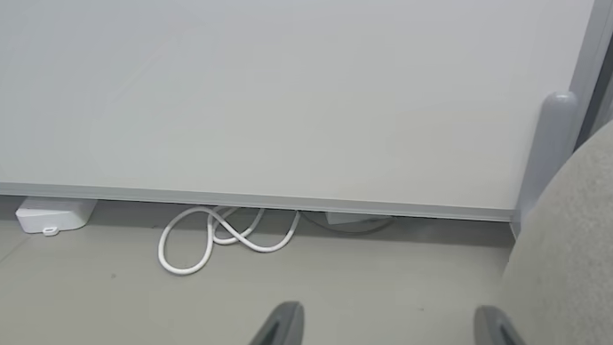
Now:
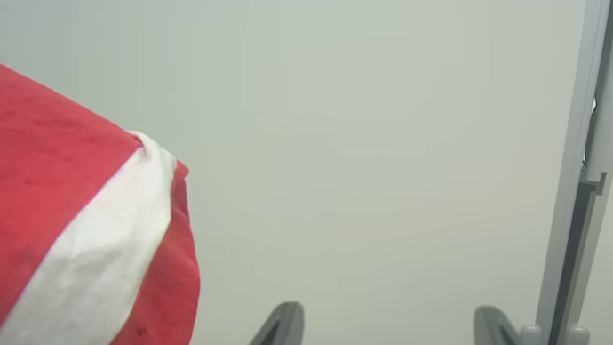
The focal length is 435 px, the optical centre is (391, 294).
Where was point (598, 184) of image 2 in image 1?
out of view
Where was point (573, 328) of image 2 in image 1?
out of view
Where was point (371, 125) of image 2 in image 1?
out of view
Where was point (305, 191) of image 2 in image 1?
out of view
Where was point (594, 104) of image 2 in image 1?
out of view
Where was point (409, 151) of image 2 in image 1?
out of view
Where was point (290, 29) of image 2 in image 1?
out of view
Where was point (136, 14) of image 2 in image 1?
out of view
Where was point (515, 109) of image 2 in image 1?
out of view
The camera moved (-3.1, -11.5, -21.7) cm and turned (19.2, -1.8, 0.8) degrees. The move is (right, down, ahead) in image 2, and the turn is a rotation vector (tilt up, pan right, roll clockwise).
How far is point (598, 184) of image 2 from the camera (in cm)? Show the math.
Same point in image 1: out of view, so can't triangulate
Depth ≈ 65.2 cm
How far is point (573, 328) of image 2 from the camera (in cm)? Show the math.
Same point in image 1: out of view, so can't triangulate
Depth ≈ 74.9 cm
